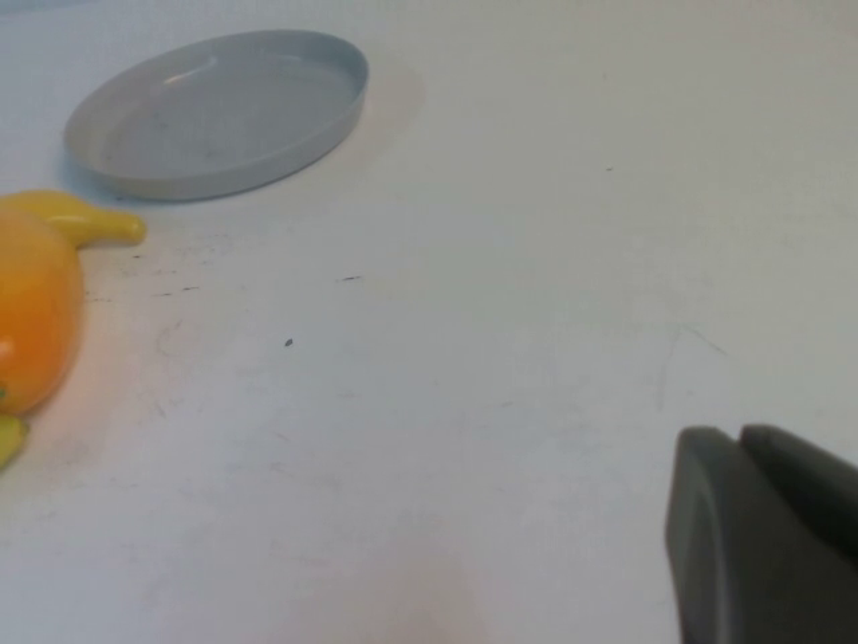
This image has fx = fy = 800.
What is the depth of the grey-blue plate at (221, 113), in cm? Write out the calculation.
Physical size ≈ 17.7 cm
Edges: (66, 152), (368, 83)
Size in pixels = √((368 − 66)² + (152 − 83)²) = 310 px
Depth = focal length × physical size ÷ size in pixels = 800 × 17.7 ÷ 310 = 45.7 cm
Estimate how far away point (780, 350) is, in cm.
30.6
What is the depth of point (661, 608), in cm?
23.5
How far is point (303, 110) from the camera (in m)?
0.491
